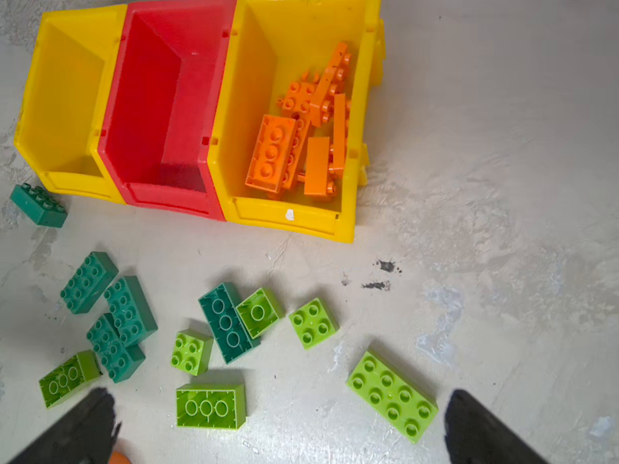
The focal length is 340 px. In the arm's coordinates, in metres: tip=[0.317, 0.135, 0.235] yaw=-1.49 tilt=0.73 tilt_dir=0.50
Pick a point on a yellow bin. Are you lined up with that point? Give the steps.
Yellow bin: pixel (290, 26)
Going straight down, the gripper lands at: (362, 333)
Gap right in the image ≈ -0.043 m
Gap up in the image ≈ 0.249 m
Image right, in the arm's axes = (cos(yaw), sin(yaw)) = (cos(-1.49), sin(-1.49)) = (0.081, -0.997)
Image up, in the arm's axes = (-sin(yaw), cos(yaw)) = (0.997, 0.081)
Move = gap right · image right + gap up · image up = -0.043 · (0.081, -0.997) + 0.249 · (0.997, 0.081) = (0.245, 0.063) m
New position = tip + move = (0.317, 0.135) + (0.245, 0.063) = (0.562, 0.198) m
Length of the move = √(0.245² + 0.063²) = 0.253 m
Lined up (within 0.02 m)? 0.253 ≥ 0.02, so no
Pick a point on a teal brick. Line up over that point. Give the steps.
Teal brick: pixel (96, 273)
Going straight down, the gripper lands at: (362, 333)
Gap right in the image ≈ -0.281 m
Gap up in the image ≈ 0.053 m
Image right, in the arm's axes = (cos(yaw), sin(yaw)) = (cos(-1.49), sin(-1.49)) = (0.081, -0.997)
Image up, in the arm's axes = (-sin(yaw), cos(yaw)) = (0.997, 0.081)
Move = gap right · image right + gap up · image up = -0.281 · (0.081, -0.997) + 0.053 · (0.997, 0.081) = (0.030, 0.284) m
New position = tip + move = (0.317, 0.135) + (0.030, 0.284) = (0.347, 0.419) m
Length of the move = √(0.030² + 0.284²) = 0.286 m
Lined up before moving (within 0.02 m)? 0.286 ≥ 0.02, so no
